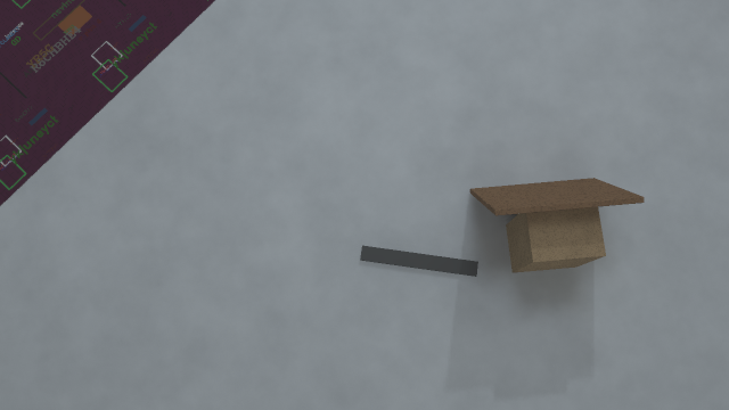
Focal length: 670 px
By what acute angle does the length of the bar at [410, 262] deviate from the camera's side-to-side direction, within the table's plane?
~8 degrees
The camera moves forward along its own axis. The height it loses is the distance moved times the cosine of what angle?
~12 degrees
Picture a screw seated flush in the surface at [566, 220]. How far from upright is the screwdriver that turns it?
~0 degrees
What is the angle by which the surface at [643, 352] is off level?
~0 degrees
